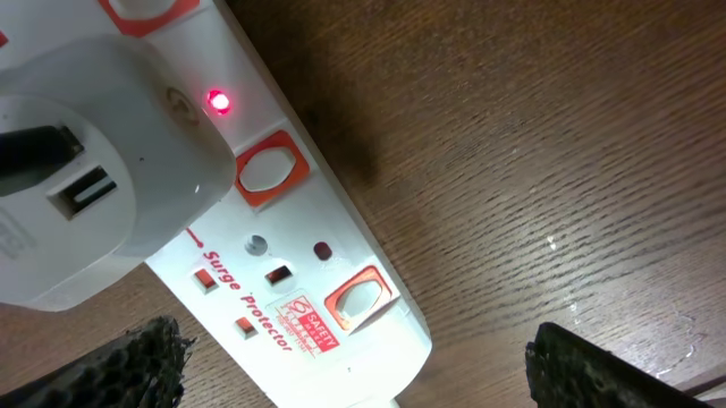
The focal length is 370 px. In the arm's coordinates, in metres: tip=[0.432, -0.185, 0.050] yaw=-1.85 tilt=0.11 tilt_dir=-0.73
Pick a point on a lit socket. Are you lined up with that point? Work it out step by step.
Lit socket: at (306, 282)
Going straight down, the gripper lands at: (355, 275)
Offset right in the picture ~ -0.016 m
Offset up in the picture ~ -0.002 m
Picture right, in the arm's axes = (cos(yaw), sin(yaw)) = (cos(-1.85), sin(-1.85)) = (-0.276, -0.961)
Picture up, in the arm's axes = (-sin(yaw), cos(yaw)) = (0.961, -0.276)
Move = offset right * picture right + offset up * picture up = -0.016 * (-0.276, -0.961) + (-0.002) * (0.961, -0.276) = (0.002, 0.016) m
Target = tip + move = (0.432, -0.185) + (0.002, 0.016) = (0.434, -0.169) m
Length of the move = sqrt(0.002**2 + 0.016**2) = 0.016 m
Lined up (within 0.02 m)? 0.016 < 0.02, so yes
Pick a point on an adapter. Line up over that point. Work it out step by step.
Adapter: at (78, 194)
Going straight down, the gripper lands at: (355, 275)
Offset right in the picture ~ -0.058 m
Offset up in the picture ~ 0.040 m
Picture right, in the arm's axes = (cos(yaw), sin(yaw)) = (cos(-1.85), sin(-1.85)) = (-0.276, -0.961)
Picture up, in the arm's axes = (-sin(yaw), cos(yaw)) = (0.961, -0.276)
Move = offset right * picture right + offset up * picture up = -0.058 * (-0.276, -0.961) + 0.040 * (0.961, -0.276) = (0.054, 0.045) m
Target = tip + move = (0.432, -0.185) + (0.054, 0.045) = (0.486, -0.140) m
Length of the move = sqrt(0.054**2 + 0.045**2) = 0.070 m
Lined up before moving (within 0.02 m)? 0.070 >= 0.02, so no
